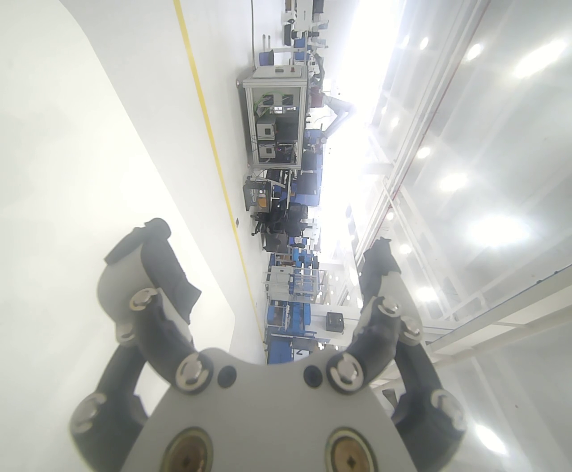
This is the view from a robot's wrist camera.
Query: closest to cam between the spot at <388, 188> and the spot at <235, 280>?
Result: The spot at <235, 280>.
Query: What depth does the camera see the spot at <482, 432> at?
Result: 3.36 metres.
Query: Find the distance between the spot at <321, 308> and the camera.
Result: 6.04 metres.
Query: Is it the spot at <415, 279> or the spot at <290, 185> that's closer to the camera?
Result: The spot at <290, 185>.
